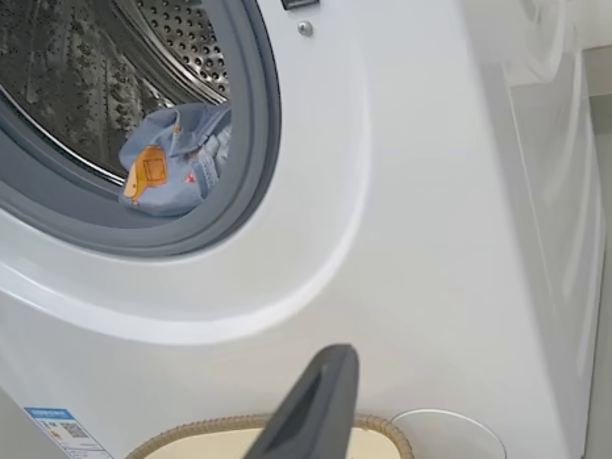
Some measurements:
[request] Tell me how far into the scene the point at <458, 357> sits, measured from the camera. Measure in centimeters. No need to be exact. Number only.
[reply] 44
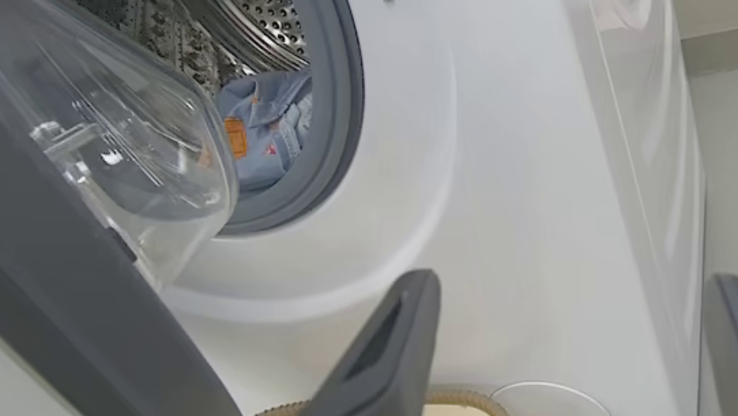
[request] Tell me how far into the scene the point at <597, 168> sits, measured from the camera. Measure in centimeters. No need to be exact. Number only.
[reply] 34
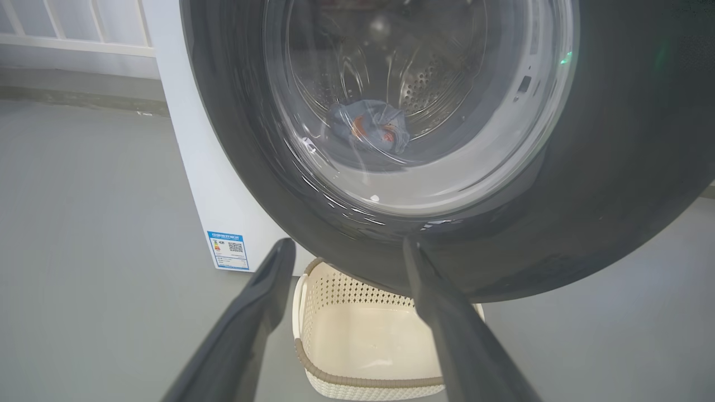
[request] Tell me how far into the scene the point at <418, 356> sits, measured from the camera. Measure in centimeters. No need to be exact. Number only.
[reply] 47
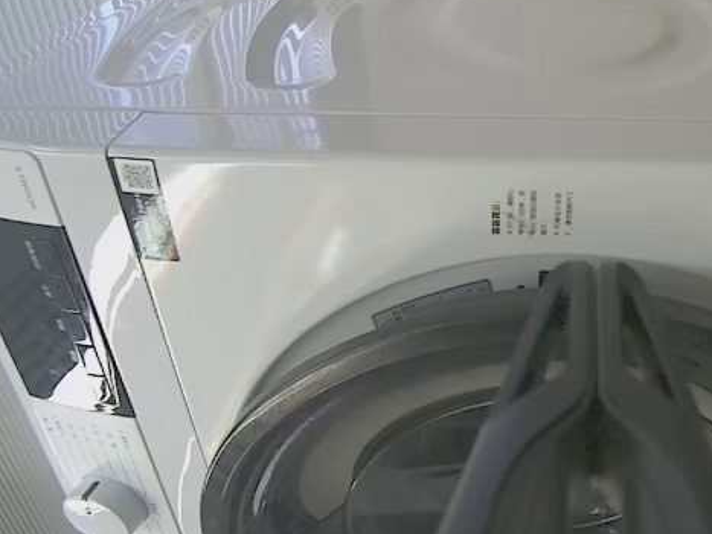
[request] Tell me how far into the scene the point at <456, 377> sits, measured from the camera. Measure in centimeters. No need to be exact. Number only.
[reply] 44
